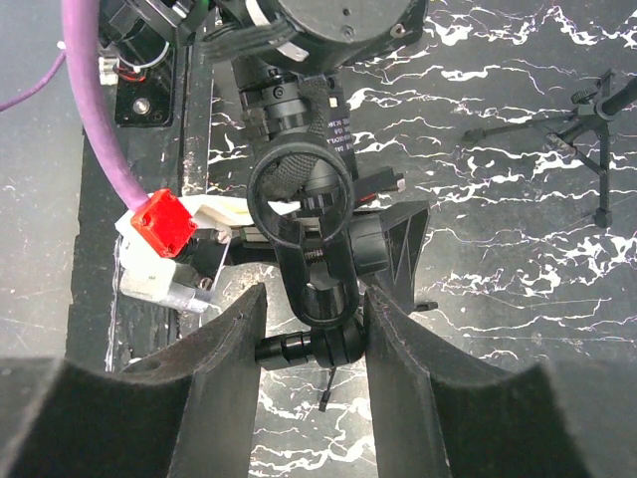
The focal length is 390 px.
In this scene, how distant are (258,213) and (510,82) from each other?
1.486 feet

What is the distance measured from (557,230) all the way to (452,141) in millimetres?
151

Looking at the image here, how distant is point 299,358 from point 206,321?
337 mm

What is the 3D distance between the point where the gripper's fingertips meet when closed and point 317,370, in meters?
0.297

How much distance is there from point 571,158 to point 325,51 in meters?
0.413

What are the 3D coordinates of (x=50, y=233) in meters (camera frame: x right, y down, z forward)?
(-0.321, -0.011, 0.461)

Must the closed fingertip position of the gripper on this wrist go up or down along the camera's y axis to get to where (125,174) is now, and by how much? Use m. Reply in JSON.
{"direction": "up", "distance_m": 0.041}

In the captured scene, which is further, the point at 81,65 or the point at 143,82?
the point at 143,82

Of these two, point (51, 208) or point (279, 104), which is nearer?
point (279, 104)

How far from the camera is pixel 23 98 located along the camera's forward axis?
0.485 metres

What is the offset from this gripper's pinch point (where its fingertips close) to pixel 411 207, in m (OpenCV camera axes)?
(0.056, -0.041, 0.082)

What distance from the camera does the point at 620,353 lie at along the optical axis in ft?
1.330

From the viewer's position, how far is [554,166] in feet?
1.428

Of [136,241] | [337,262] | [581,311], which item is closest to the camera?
[337,262]

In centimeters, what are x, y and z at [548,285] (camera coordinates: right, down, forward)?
(24.9, 4.6, 41.9)

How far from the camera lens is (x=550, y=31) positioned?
1.498ft

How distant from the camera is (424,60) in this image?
46.1cm

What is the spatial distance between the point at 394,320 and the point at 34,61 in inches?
23.76

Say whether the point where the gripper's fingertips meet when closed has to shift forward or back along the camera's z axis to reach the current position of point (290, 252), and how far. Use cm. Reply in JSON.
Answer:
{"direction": "back", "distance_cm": 3.0}

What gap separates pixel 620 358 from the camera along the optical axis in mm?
405

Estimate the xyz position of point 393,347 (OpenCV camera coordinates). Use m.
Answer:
(0.017, 0.023, 0.087)

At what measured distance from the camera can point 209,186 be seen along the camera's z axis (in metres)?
0.457

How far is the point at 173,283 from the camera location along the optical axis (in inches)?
5.91

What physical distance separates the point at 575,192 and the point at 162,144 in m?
0.481

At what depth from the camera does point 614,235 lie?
1.383 ft

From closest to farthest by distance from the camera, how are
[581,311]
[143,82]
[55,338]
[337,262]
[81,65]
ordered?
1. [81,65]
2. [337,262]
3. [581,311]
4. [55,338]
5. [143,82]

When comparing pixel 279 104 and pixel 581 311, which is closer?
pixel 279 104
